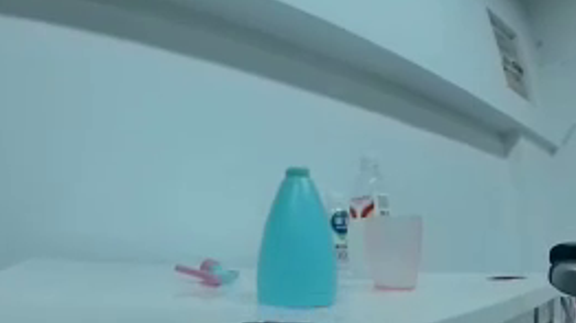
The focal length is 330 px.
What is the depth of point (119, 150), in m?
0.74
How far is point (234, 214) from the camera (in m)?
0.84
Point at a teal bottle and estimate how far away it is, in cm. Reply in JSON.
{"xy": [297, 253], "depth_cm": 30.0}
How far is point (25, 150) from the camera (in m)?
0.64
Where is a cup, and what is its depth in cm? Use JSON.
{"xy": [392, 236], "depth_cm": 39.7}
